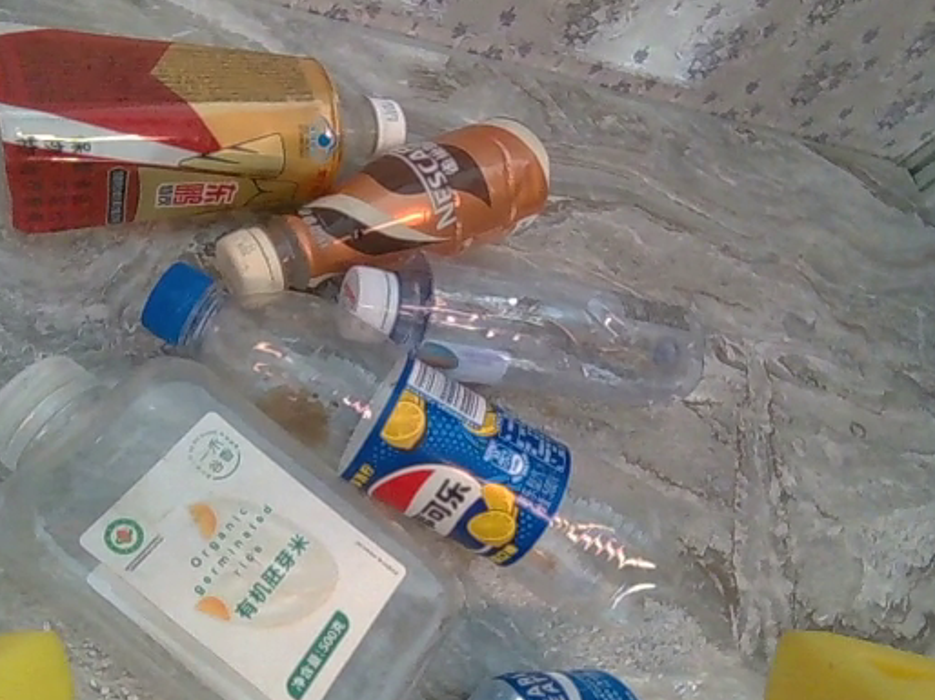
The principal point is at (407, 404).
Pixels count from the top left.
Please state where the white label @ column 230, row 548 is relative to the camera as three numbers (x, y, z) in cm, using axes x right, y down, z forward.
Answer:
(-5.6, 4.5, 22.6)
